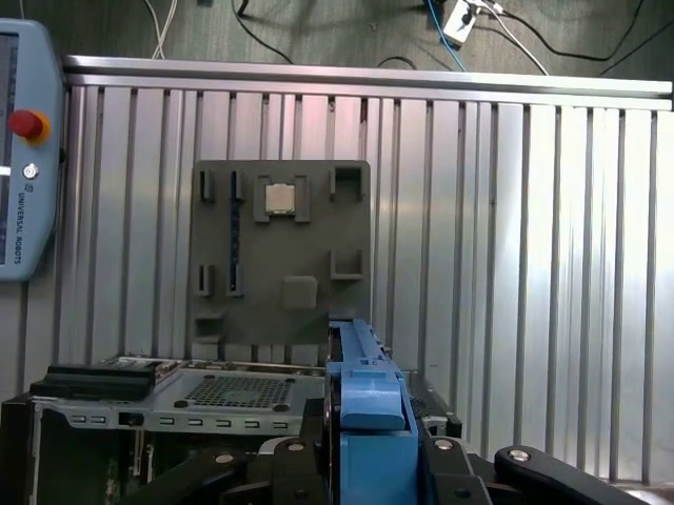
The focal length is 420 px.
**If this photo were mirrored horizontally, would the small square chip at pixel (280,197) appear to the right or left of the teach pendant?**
Left.

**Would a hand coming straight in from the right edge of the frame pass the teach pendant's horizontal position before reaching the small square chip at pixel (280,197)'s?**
No.

